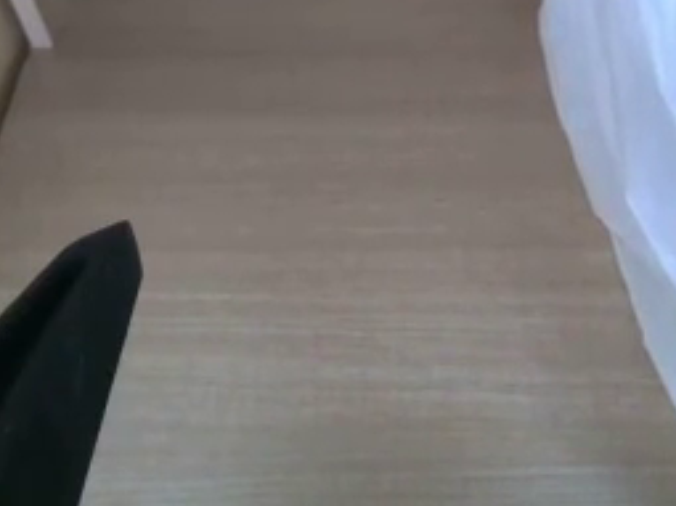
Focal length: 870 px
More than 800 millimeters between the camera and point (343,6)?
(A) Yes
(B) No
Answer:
B
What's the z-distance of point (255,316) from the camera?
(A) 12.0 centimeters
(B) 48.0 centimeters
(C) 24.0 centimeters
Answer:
B
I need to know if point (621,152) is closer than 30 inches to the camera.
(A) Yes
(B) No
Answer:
A
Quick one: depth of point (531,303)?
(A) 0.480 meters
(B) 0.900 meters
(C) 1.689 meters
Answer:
A
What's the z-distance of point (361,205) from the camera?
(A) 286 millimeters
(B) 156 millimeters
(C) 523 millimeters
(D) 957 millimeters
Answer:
C
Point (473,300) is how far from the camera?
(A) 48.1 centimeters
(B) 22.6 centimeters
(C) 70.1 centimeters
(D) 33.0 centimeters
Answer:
A
